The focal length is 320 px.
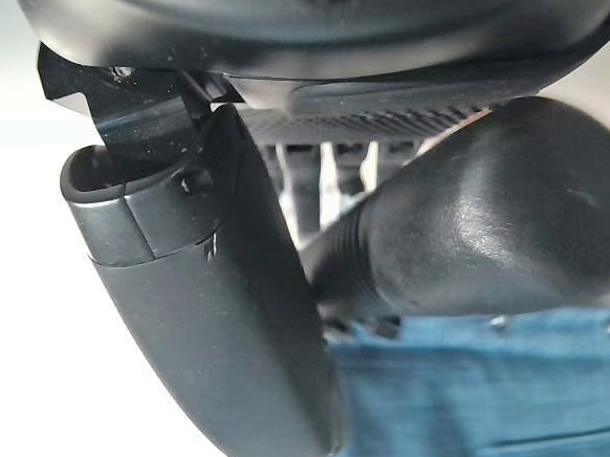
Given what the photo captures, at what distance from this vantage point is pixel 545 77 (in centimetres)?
5.7

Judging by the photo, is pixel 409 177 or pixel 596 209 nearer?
pixel 596 209

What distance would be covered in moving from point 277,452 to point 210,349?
0.035m

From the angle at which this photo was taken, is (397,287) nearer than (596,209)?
No

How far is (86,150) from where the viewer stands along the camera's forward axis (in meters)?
0.060

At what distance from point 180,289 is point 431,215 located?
1.98 inches

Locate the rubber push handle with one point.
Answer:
[488,207]

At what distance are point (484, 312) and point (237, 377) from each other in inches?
2.13

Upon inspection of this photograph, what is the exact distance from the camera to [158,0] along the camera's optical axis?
1.62 inches

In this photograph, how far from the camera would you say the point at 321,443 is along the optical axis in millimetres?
79

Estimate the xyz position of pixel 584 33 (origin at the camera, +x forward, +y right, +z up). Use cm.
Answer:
(4.9, 4.4, 3.1)

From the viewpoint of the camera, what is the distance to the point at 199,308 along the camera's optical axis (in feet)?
0.204

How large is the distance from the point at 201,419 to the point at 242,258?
39 mm

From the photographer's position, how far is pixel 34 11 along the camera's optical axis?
4.3 cm

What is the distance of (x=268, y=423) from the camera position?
0.075 meters

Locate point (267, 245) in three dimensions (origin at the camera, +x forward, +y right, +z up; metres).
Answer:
(0.072, -0.009, -0.004)

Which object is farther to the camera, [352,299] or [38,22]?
[352,299]

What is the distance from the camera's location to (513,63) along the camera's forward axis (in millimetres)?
56
